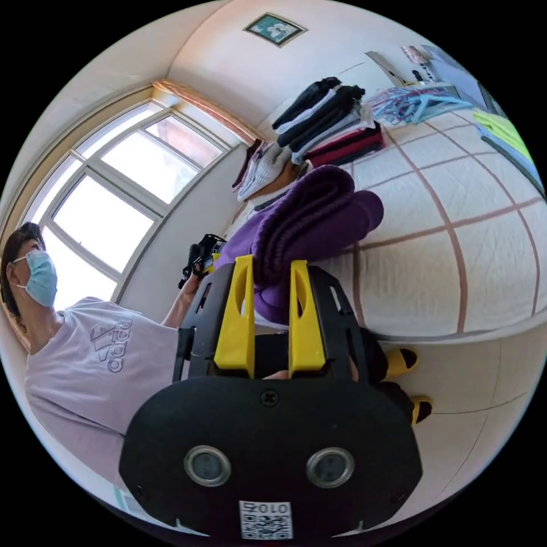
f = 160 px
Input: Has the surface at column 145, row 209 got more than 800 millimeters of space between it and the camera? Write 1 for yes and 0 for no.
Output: 1
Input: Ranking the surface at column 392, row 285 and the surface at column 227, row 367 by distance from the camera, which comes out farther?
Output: surface at column 392, row 285
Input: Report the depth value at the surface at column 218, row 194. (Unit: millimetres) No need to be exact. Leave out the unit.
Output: 1388
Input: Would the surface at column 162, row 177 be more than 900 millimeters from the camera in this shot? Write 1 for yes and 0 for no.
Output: 1
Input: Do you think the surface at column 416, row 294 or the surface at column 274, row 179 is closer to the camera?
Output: surface at column 416, row 294
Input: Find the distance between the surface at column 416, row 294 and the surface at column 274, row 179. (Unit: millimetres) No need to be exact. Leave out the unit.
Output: 712
